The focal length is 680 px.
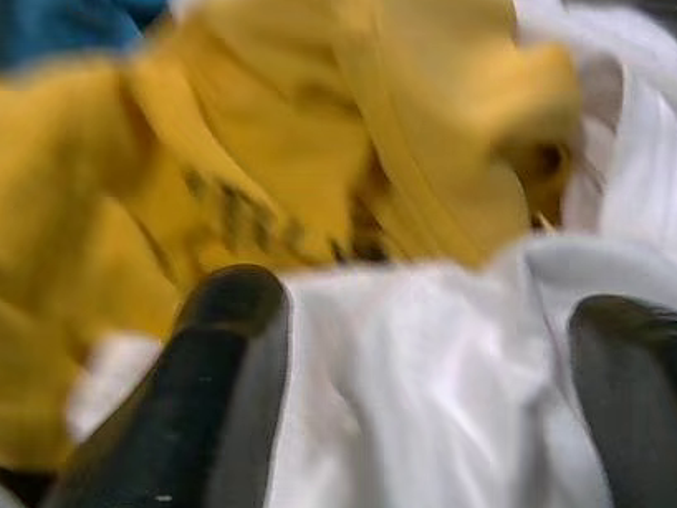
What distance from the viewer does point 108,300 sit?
0.629 feet

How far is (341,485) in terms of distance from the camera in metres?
0.113

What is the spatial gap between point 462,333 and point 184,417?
6.6 cm

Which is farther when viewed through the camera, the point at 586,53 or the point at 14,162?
the point at 586,53

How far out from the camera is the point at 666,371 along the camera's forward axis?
71 mm

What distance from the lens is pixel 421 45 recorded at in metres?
0.184

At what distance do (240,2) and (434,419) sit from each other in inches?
5.26

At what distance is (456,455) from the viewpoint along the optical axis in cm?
10.1

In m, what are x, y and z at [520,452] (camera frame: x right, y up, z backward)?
(0.028, -0.031, -0.101)

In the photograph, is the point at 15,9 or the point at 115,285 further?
the point at 15,9

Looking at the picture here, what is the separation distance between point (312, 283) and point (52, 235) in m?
0.070

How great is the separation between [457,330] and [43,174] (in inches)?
4.70

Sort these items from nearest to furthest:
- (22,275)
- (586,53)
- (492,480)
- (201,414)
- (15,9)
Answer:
(201,414), (492,480), (22,275), (586,53), (15,9)

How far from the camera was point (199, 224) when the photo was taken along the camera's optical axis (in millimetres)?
202

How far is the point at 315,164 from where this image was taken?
0.635 feet

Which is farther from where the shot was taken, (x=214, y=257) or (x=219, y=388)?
(x=214, y=257)

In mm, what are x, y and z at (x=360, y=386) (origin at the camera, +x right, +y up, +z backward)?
(4, -23, -117)

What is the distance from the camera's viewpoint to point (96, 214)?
0.633ft

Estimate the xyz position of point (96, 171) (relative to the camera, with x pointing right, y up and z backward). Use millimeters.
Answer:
(-67, 23, -193)

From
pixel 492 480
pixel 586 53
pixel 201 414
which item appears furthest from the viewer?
pixel 586 53

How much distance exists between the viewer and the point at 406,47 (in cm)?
18.0

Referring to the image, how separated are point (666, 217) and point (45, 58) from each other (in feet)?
0.713

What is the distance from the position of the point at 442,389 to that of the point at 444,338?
0.012 m
